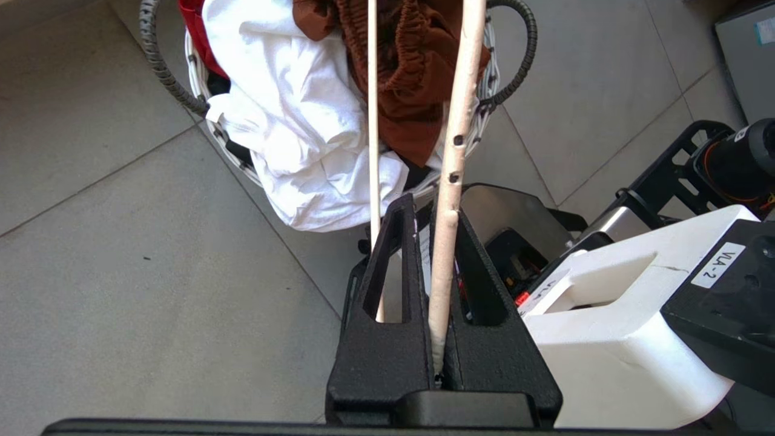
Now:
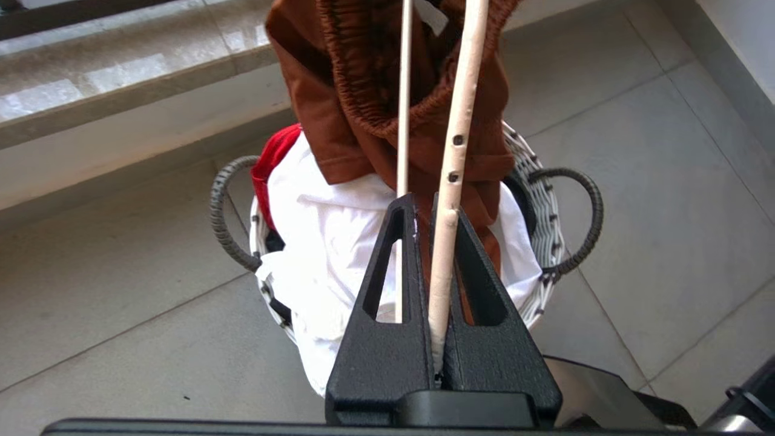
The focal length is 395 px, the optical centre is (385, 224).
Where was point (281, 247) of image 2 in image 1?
[226, 88]
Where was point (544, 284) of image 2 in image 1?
[481, 115]
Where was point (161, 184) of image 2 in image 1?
[49, 33]
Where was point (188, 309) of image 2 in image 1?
[125, 175]
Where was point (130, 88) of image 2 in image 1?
out of view
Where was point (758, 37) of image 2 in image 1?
out of view
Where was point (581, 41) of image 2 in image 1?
out of view
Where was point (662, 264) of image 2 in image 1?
[578, 103]
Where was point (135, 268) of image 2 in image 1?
[49, 135]
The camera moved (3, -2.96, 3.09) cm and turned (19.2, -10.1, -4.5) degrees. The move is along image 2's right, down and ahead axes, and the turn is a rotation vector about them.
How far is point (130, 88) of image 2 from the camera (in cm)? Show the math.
In image 1: out of view, so can't triangulate
Depth ≈ 50.1 cm
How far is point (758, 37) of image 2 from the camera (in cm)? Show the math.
In image 1: out of view, so can't triangulate
Depth ≈ 103.6 cm
